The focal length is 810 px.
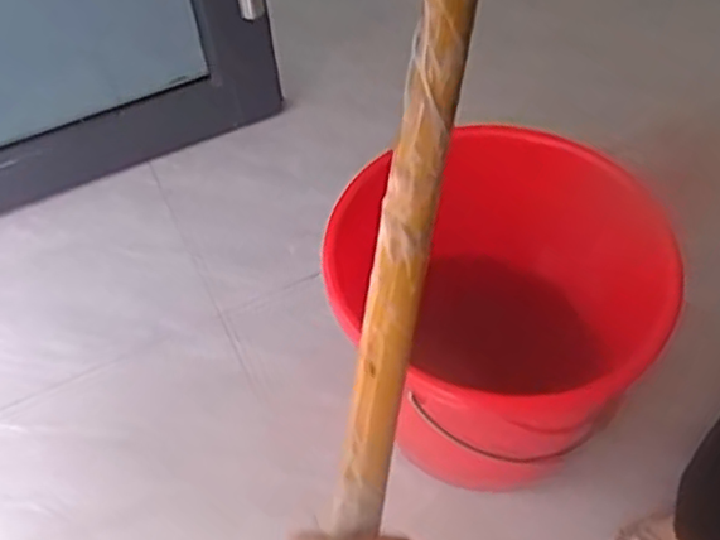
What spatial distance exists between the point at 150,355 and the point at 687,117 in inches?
31.13

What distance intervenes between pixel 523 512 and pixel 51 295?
741 millimetres

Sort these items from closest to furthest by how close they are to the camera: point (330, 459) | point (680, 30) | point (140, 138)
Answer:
1. point (680, 30)
2. point (330, 459)
3. point (140, 138)

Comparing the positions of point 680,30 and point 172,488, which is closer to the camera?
point 680,30

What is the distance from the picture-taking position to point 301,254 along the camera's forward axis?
1.29m

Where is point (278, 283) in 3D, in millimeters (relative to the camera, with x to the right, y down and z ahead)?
(-127, 21, 1258)

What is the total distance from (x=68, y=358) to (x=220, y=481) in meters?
0.30

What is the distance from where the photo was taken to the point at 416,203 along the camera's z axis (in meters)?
0.41

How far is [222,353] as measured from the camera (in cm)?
118.8

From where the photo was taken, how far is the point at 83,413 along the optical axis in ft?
3.73

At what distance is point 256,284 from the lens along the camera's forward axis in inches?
49.48

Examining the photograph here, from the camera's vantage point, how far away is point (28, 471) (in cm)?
108.6

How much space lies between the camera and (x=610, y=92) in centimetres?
90.7

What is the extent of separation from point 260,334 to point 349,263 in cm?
40.8

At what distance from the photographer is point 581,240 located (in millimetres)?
917

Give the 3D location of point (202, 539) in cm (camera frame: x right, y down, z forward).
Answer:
(-19.7, 33.8, 102.1)

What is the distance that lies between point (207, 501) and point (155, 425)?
142mm

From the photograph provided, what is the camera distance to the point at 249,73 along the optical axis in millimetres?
1302

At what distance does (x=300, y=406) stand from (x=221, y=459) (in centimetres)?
12.6

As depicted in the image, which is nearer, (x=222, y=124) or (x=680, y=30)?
(x=680, y=30)

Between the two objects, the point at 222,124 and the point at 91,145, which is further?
the point at 222,124

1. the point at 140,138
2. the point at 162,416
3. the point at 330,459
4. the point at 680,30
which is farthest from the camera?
the point at 140,138

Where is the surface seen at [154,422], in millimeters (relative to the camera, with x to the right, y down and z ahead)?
(-285, 211, 1132)
